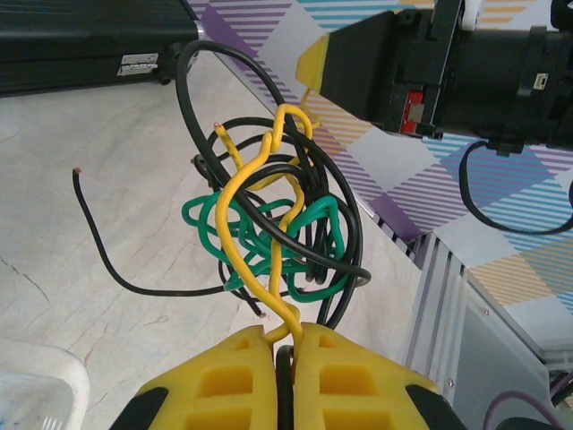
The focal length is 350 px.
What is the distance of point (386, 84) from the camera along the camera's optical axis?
20.1 cm

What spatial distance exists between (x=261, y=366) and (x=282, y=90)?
1.510 ft

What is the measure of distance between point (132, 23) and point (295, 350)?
281 mm

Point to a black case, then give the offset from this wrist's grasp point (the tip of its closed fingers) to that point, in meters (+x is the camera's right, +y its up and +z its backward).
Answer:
[89,40], offset (-0.135, 0.158, -0.151)

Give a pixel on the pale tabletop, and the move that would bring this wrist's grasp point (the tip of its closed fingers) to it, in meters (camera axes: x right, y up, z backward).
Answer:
(107, 179), offset (-0.136, 0.064, -0.181)

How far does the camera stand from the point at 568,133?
16.6cm

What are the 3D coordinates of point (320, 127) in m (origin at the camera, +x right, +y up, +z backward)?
(0.055, 0.124, -0.493)

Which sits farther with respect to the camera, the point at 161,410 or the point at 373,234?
the point at 373,234

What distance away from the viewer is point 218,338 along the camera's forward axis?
27.4cm

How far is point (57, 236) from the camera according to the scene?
23.8 cm

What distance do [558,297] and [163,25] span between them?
23.37 inches

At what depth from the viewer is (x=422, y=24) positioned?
179 millimetres

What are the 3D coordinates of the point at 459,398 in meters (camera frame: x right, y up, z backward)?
(0.206, -0.210, -0.402)

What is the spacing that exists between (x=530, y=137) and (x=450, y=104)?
0.04 meters

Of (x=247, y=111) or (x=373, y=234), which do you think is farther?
(x=373, y=234)

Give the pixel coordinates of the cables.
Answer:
(277, 224)

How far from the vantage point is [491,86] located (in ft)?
0.56

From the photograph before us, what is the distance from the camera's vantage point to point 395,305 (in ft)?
1.34

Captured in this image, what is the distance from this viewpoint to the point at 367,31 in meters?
0.20

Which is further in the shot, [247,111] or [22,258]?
[247,111]
